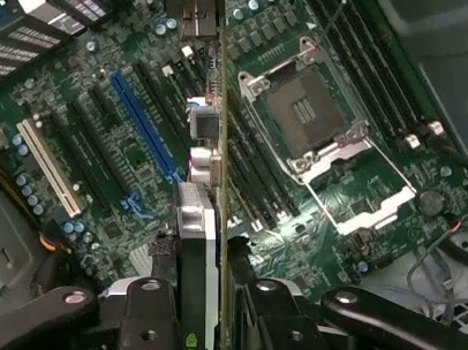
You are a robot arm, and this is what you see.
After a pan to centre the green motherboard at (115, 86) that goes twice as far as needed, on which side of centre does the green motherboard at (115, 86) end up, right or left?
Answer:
right
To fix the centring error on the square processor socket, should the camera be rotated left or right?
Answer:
right
